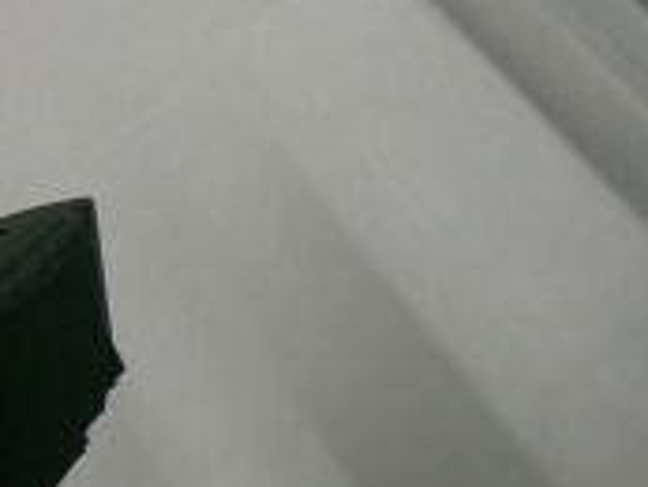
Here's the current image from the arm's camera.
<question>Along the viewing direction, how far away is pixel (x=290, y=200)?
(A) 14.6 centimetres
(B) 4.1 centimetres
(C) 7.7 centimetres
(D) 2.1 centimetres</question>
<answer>A</answer>
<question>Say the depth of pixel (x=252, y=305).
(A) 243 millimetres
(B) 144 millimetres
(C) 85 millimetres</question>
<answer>B</answer>
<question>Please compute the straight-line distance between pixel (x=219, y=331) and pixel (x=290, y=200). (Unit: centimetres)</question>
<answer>2.6 centimetres.</answer>
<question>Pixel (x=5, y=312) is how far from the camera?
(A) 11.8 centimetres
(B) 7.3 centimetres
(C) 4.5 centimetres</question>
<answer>B</answer>
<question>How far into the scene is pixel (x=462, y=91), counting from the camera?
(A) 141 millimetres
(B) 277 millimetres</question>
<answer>A</answer>
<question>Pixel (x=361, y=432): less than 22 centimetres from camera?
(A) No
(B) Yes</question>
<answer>B</answer>
